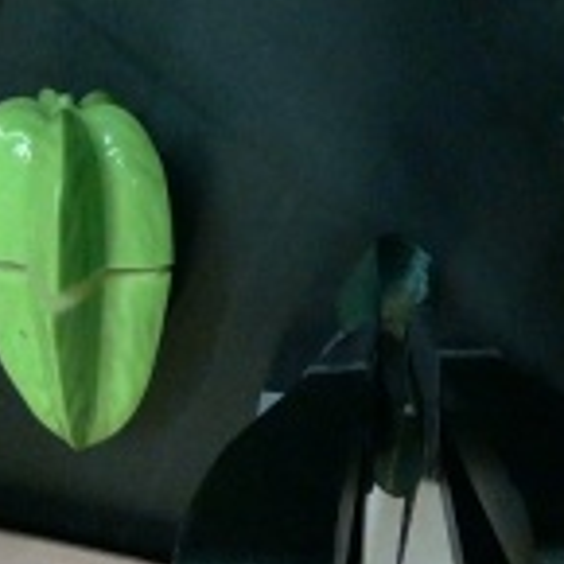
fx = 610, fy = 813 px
> How far away does the point at <71, 274> sit from the point where this was shot?
(1) 16 centimeters
(2) 10 centimeters
(1)
> How far is the point at <246, 200> from me, looking through this camera?
(1) 10 centimeters
(2) 33 centimeters
(3) 18 centimeters
(4) 60 centimeters
(3)
> Quick sanity check: the point at <223, 239> more than 30 centimeters out from the camera?
(1) No
(2) Yes
(1)
> For this image, determine the depth of the point at <79, 410>.
(1) 17 centimeters
(2) 26 centimeters
(3) 38 centimeters
(1)
